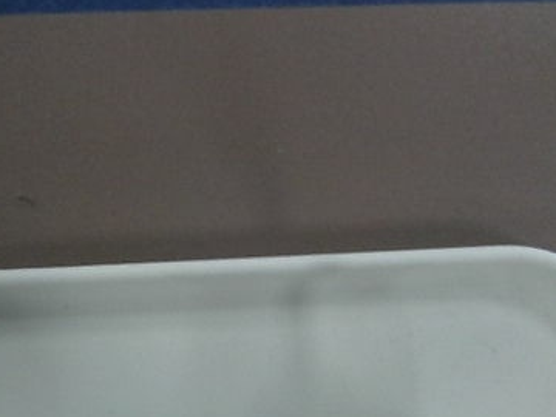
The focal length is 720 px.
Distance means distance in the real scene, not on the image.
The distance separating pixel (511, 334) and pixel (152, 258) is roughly 3.5 inches.
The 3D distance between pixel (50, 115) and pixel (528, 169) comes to 4.7 inches.
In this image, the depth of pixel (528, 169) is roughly 7.2 inches.
